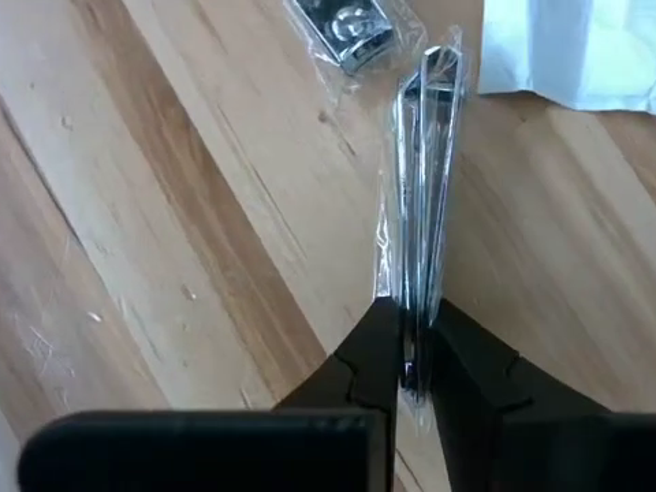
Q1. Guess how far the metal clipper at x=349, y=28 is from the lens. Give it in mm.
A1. ~99 mm.

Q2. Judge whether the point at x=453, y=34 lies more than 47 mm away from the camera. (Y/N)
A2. Y.

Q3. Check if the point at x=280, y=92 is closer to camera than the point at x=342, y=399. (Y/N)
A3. N.

